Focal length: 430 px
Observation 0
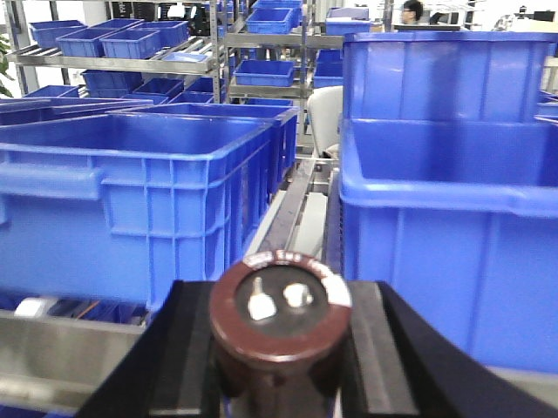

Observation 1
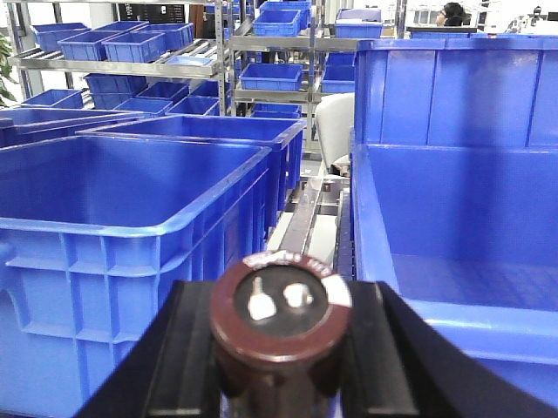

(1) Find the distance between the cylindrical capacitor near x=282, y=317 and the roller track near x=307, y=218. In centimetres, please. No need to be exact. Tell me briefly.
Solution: It comes to 73 centimeters.
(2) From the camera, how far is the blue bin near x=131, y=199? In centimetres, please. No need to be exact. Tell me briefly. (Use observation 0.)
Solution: Looks like 41 centimeters.
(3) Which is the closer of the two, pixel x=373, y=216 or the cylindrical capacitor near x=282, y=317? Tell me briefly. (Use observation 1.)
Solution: That would be the cylindrical capacitor near x=282, y=317.
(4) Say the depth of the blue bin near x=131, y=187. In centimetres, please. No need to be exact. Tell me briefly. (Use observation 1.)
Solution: The camera is 69 centimeters from the blue bin near x=131, y=187.
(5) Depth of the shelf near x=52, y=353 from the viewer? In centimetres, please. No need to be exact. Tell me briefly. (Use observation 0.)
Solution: 39 centimeters, roughly.
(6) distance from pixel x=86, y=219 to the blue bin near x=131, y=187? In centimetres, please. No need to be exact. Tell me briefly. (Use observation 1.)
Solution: Looks like 8 centimeters.
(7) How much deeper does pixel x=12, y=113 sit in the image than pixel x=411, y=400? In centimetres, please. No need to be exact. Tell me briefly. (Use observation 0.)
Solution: Close to 67 centimeters.
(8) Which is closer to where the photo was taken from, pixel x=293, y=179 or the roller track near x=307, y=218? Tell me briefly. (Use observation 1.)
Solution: The roller track near x=307, y=218 is closer to the camera.
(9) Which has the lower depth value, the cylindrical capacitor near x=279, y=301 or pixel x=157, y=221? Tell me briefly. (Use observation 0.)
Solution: The cylindrical capacitor near x=279, y=301, I think.
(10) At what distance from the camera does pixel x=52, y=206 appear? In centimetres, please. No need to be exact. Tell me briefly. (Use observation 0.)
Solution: I'd say 42 centimeters.
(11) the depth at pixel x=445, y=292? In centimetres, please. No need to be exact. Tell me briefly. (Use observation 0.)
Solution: Pixel x=445, y=292 sits about 36 centimeters away.
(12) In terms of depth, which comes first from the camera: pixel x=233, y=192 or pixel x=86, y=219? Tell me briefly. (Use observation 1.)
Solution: That would be pixel x=233, y=192.
